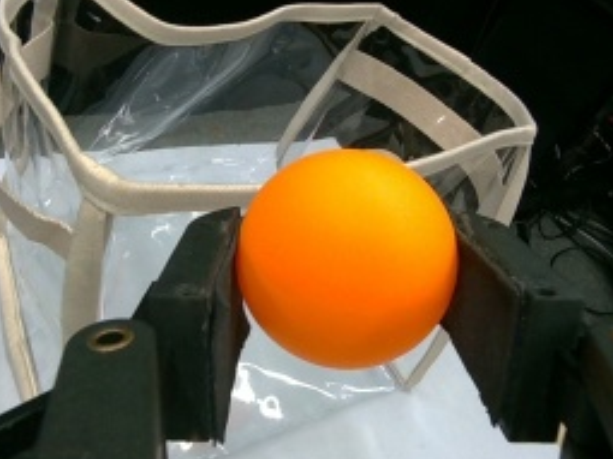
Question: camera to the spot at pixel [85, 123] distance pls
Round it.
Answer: 0.32 m.

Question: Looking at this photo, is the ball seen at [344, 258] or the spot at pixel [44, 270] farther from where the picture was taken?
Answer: The spot at pixel [44, 270].

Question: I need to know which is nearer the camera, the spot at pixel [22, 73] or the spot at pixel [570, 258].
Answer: The spot at pixel [22, 73].

